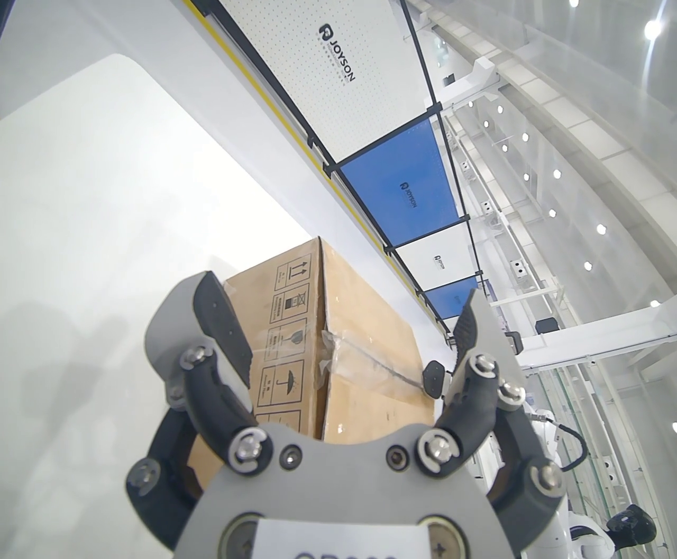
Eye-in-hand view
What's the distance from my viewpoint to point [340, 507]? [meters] 0.050 meters
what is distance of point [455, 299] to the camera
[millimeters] 4703 millimeters
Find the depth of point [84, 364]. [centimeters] 19.8 centimeters
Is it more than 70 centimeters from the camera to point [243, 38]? yes
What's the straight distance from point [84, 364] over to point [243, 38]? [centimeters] 235.3 centimeters
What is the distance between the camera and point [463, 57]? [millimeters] 6251 millimeters
